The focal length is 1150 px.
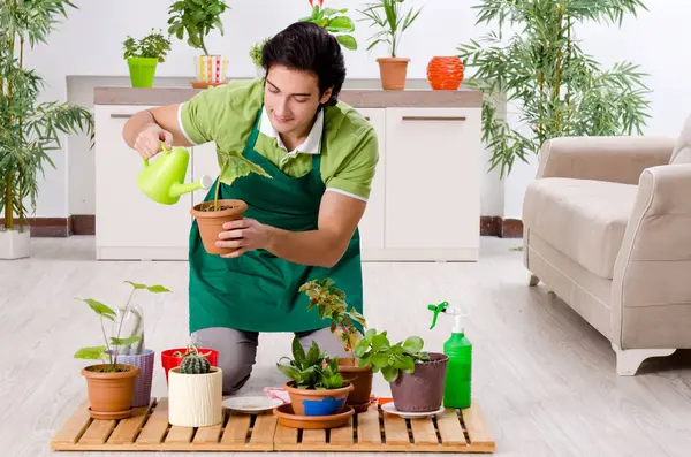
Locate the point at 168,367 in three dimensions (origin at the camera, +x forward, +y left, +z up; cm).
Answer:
(278, 43, -34)

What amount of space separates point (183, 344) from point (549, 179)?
1.60 m

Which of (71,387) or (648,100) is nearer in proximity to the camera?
(71,387)

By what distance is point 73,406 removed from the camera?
2.83m

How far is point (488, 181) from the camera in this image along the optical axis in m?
6.14

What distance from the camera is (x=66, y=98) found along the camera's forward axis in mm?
5871

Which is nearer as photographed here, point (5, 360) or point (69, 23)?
point (5, 360)

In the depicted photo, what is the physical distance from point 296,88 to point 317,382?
2.19 feet

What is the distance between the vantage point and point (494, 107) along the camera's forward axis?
569 centimetres

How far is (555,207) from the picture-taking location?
3928mm

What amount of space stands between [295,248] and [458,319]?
45 cm

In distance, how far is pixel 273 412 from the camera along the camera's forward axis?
2625mm

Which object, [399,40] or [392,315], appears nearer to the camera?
[392,315]

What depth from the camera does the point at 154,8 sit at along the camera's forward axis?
19.1ft

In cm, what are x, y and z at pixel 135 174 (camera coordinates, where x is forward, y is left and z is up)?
(524, 96, 25)

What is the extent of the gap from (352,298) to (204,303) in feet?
1.26

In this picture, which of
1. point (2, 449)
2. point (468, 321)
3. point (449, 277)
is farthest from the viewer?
point (449, 277)

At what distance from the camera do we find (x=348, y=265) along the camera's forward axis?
9.78 ft

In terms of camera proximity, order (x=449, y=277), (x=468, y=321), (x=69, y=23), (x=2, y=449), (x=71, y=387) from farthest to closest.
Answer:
(x=69, y=23) → (x=449, y=277) → (x=468, y=321) → (x=71, y=387) → (x=2, y=449)

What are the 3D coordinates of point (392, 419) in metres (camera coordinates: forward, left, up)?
(2.65, -0.11, -0.44)

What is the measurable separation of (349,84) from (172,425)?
3.64 metres

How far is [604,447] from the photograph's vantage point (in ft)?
8.39

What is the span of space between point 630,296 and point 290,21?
124 inches
